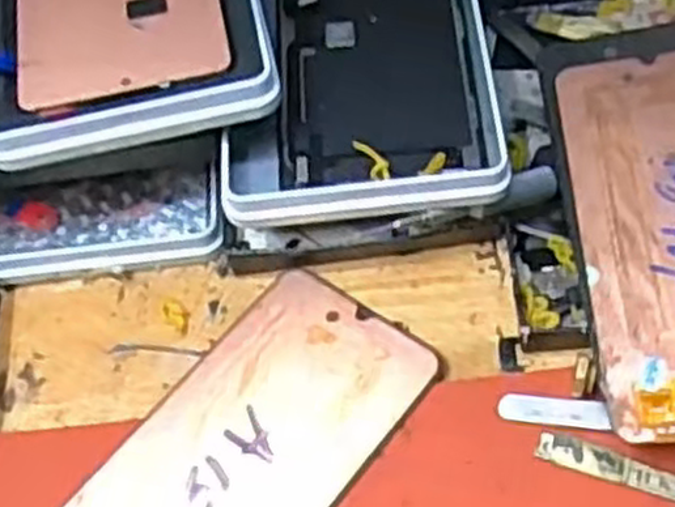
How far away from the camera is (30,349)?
1.178 ft

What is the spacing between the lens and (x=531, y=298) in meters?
0.337

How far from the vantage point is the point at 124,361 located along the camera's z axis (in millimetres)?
352

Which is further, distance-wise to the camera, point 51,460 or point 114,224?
point 114,224

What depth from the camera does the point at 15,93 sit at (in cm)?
32.9

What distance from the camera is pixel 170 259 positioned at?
1.203ft

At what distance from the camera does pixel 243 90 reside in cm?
32.3

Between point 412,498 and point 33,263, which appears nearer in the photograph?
point 412,498

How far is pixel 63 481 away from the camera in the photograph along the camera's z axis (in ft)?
1.062

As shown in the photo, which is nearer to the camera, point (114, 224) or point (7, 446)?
point (7, 446)

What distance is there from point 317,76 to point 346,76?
0.43 inches

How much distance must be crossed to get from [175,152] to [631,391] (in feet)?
0.631

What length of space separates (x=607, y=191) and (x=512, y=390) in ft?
0.252

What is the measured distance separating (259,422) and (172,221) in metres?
0.087

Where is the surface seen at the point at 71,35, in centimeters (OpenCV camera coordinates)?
(-9.0, -7.4, 34.0)

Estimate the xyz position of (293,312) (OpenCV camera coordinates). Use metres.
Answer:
(-0.015, 0.021, 0.347)

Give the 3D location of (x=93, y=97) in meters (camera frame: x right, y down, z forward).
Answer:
(-0.079, -0.051, 0.324)

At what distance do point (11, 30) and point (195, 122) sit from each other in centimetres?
7.8

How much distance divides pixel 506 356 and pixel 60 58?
0.182 metres

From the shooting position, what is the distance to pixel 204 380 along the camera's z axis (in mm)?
338

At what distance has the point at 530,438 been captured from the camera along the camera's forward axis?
31.0 centimetres
